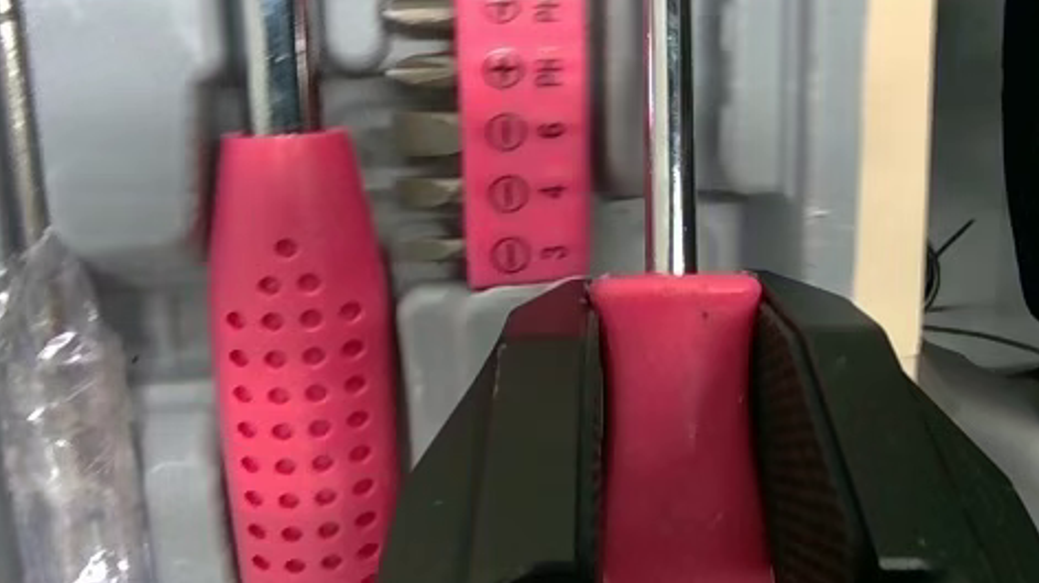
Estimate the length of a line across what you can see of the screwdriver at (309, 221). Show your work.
True size ≈ 2.0 cm
Opposite edges: (213, 231), (371, 216)
Size in pixels = √((371 − 213)² + (231 − 216)²) = 159 px
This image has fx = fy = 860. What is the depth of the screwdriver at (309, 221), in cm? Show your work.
Depth = focal length × true size ÷ size in pixels = 860 × 2.0 ÷ 159 = 10.8 cm
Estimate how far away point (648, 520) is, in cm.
8.4
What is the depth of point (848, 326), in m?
0.076
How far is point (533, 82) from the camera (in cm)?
11.0
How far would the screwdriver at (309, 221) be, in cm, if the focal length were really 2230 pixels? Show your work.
Depth = focal length × true size ÷ size in pixels = 2230 × 2.0 ÷ 159 = 28.1 cm
